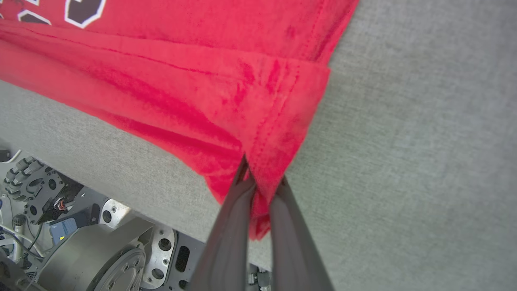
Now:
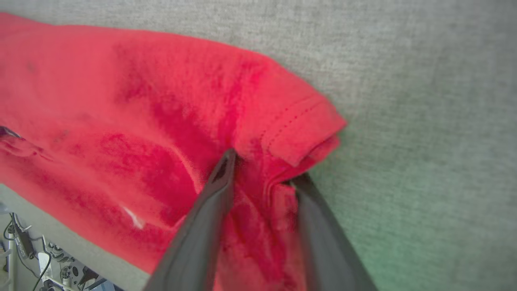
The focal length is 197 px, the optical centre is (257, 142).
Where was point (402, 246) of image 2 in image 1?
[363, 121]
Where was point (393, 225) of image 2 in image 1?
[358, 101]
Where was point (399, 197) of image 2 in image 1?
[364, 77]
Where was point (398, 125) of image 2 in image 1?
[368, 15]
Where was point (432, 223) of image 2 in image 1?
[387, 99]
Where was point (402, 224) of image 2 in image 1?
[365, 100]
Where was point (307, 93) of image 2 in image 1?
moved
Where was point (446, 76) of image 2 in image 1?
out of view
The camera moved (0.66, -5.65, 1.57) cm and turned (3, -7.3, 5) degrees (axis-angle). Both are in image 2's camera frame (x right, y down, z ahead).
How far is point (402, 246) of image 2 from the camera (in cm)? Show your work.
Match in image 1: (363, 121)
Lens distortion: too large to triangulate
Depth ≈ 8.2 cm
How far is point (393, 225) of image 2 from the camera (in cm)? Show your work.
Match in image 1: (358, 101)
Lens distortion: small
Without the rotation = (358, 101) rotated by (-3, 7.3, -5) degrees = (387, 99)
Disparity in y = 99 − 225 = -126 px
Pixels from centre = 99 − 142 = -43 px
Depth = (focal length × move down − pixels from centre × move ahead) / disparity = (197 × (-5.65) − (-43) × 1.57) / (-126) = (-1113.05 − (-67.51)) / (-126) = -1045.54 / (-126) = 8.3 cm
